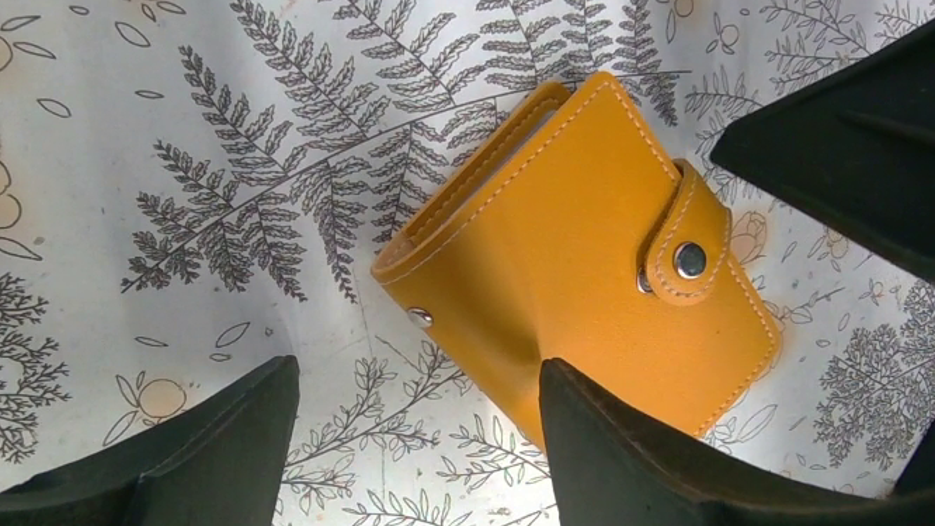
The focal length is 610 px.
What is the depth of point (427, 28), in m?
0.147
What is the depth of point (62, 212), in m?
0.127
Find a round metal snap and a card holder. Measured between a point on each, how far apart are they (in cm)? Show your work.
Round metal snap: pixel (690, 260), depth ≈ 15.9 cm
Card holder: pixel (558, 260), depth ≈ 15.3 cm
Difference across the image ≈ 3.6 cm
Depth difference = 15.9 − 15.3 = 0.6 cm
Straight-line distance = √(difference across the image² + depth difference²) = √(3.6² + 0.6²) = 3.6 cm
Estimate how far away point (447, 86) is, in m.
0.152
